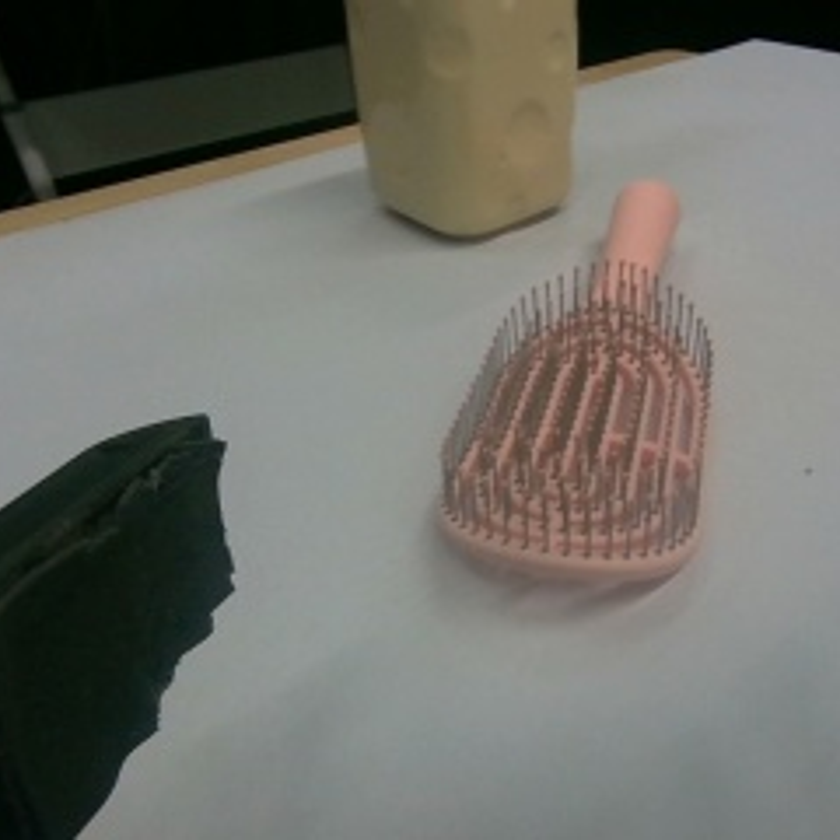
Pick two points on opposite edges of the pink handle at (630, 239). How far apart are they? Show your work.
Actual size ~ 2.4 cm
Edges: (610, 233), (667, 252)
Size in the image = sqrt((667 - 610)**2 + (252 - 233)**2) = 60 px
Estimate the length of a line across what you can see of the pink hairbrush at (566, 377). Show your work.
Actual size ~ 7.9 cm
Edges: (480, 370), (707, 389)
Size in the image = sqrt((707 - 480)**2 + (389 - 370)**2) = 228 px
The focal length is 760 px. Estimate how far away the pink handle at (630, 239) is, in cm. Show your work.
Distance from the camera = focal length * actual size / size in the image = 760 * 2.4 / 60 = 30.4 cm
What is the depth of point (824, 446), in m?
0.240
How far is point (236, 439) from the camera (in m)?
0.247
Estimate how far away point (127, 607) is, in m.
0.071
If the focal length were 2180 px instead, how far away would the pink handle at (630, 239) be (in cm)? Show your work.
Distance from the camera = focal length * actual size / size in the image = 2180 * 2.4 / 60 = 87.2 cm
